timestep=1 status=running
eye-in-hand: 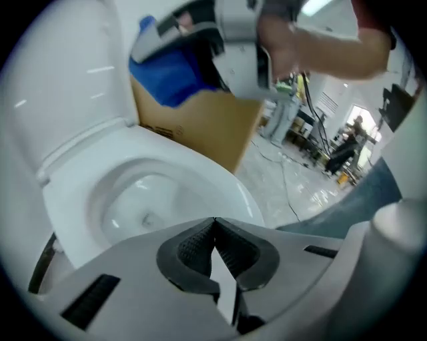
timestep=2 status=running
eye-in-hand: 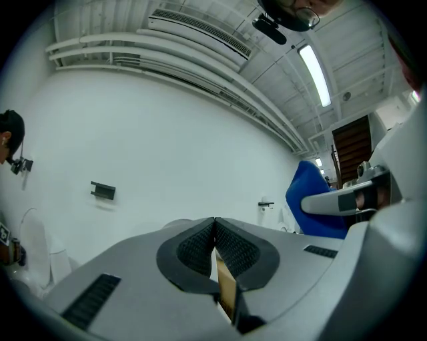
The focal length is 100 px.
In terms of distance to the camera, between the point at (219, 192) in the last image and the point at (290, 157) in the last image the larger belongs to the point at (290, 157) in the last image.
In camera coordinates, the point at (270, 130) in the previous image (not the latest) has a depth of 192.8 centimetres.
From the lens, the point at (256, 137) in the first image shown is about 195.3 centimetres away.
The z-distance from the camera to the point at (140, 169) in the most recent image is 75.1 centimetres.
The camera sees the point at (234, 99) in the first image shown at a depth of 23.3 centimetres.
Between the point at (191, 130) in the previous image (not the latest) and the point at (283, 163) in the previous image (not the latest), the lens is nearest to the point at (191, 130) in the previous image (not the latest).
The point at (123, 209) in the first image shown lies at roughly 25.6 centimetres from the camera.
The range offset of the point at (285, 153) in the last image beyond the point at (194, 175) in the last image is 147.4 centimetres.
